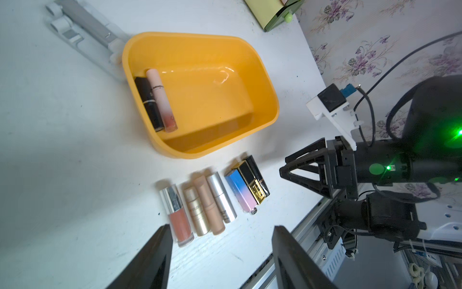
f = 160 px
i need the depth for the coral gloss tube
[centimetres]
That's 21.2 cm.
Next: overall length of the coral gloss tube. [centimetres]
close to 7.4 cm
